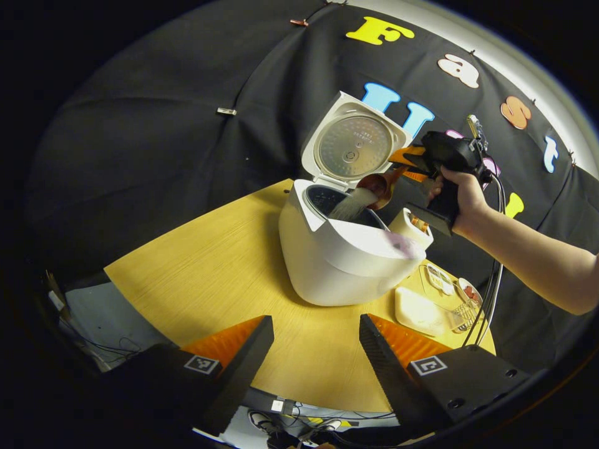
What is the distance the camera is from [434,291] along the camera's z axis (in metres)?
0.544

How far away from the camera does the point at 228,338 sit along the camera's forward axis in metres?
0.105

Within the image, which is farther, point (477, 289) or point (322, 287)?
point (477, 289)

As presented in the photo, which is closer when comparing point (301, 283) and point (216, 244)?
point (301, 283)

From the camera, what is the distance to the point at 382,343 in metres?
0.093

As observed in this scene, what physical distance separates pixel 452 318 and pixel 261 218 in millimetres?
677

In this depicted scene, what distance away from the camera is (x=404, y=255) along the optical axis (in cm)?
26.6

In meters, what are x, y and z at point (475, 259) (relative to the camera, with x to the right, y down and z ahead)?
(0.831, 0.184, 0.661)

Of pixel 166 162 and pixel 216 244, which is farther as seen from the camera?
pixel 166 162

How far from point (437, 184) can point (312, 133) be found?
0.883 ft

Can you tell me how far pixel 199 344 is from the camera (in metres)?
0.092

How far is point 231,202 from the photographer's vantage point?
19.61 inches

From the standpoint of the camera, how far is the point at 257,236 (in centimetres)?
43.1

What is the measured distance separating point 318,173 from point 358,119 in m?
0.174

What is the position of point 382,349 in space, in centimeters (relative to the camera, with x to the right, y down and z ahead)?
(4.6, 8.2, 8.6)

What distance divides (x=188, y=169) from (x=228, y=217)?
485 mm

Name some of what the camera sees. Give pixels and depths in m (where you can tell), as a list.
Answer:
- white rice cooker (345,256): 0.245 m
- small plate (467,288): 0.625 m
- wooden spoon (379,186)
- divided dish (438,277): 0.606 m

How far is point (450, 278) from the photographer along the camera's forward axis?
677 mm
